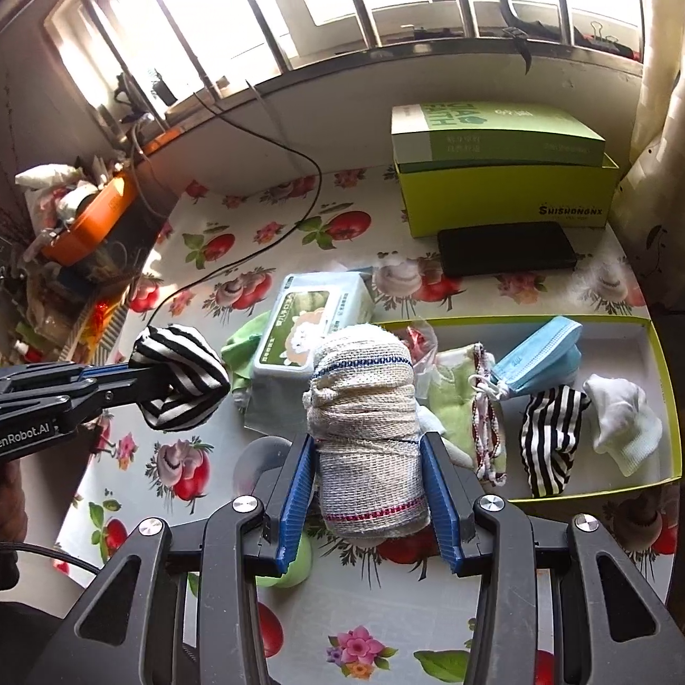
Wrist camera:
Query: Which direction, right or left, would a robot push the white woven cloth at pixel <360, 398> to get it to the box at pixel <481, 195>?
Result: Right.
Query: Is the width of the white woven cloth at pixel <360, 398> smaller than 61 mm? (yes/no)
Result: Yes.
Query: For reaching the box at pixel <481, 195>, does the white woven cloth at pixel <360, 398> go up or down in the picture?
Result: Up.
Query: To reach where the white woven cloth at pixel <360, 398> sits, must the box at pixel <481, 195> move closer to the camera or farther from the camera?
Result: Closer.
